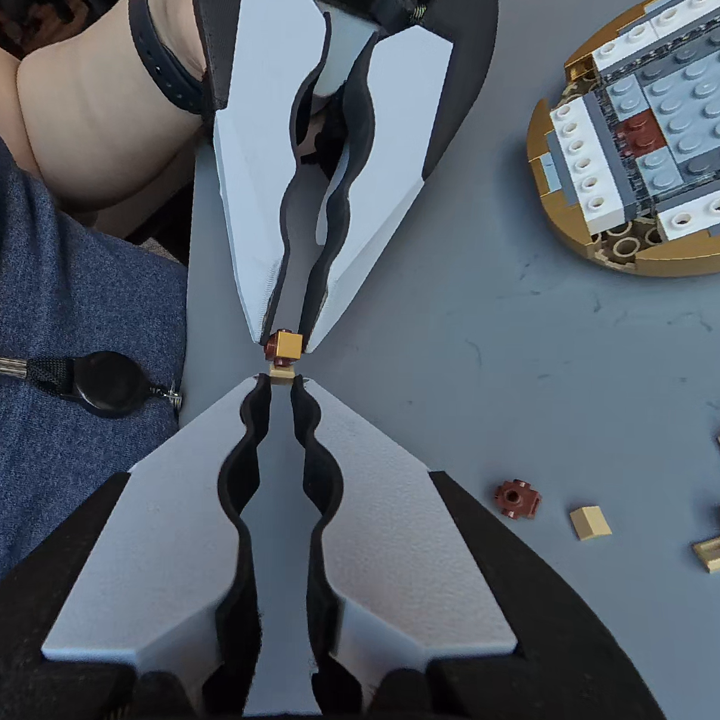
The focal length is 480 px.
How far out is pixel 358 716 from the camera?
0.162 feet

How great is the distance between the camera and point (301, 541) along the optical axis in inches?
7.17

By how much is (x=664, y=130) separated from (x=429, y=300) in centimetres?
8.3

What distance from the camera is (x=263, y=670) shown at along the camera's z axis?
166 millimetres

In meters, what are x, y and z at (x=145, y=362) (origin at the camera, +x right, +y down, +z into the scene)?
(-0.110, 0.002, 0.232)

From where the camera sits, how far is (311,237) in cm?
25.0

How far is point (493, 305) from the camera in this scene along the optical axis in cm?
18.8

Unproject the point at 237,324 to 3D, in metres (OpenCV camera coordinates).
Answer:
(-0.067, -0.017, 0.251)

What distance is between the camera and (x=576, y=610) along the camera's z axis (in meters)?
0.071

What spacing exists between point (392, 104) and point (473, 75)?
0.029m

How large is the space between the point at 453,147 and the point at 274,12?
0.342ft

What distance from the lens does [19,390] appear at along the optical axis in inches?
7.35

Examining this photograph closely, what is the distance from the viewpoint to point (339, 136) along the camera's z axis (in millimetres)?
189

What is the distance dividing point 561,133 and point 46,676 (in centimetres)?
20.1

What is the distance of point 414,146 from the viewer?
0.160 meters

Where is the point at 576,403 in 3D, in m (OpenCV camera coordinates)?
(0.065, 0.015, 0.161)
